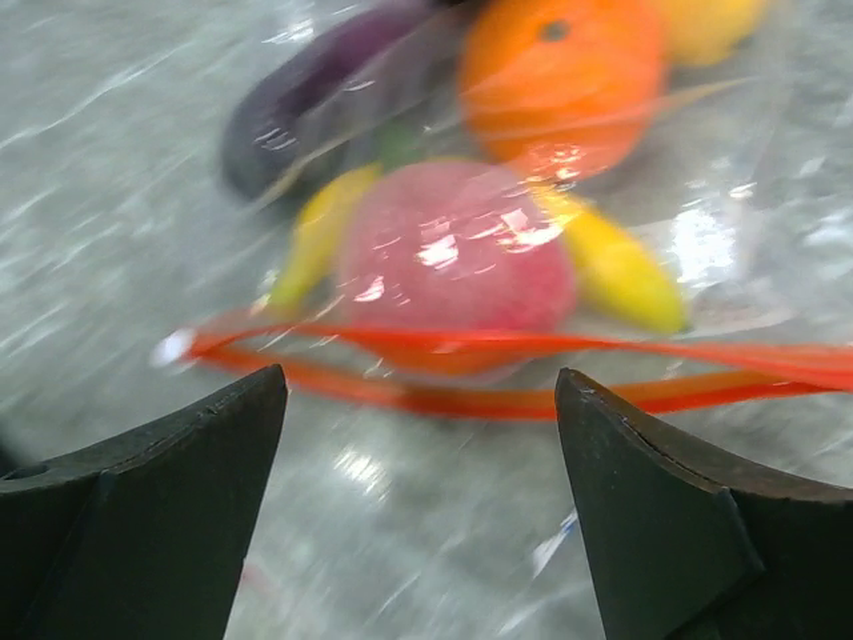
> Should I tell a person facing the camera to turn to their left from the yellow banana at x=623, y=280 to find the pink fruit at x=451, y=247?
no
> When shrinking the frame from the right edge only, which survives the crop longest, the pink fruit at x=451, y=247 or the yellow banana?
the pink fruit
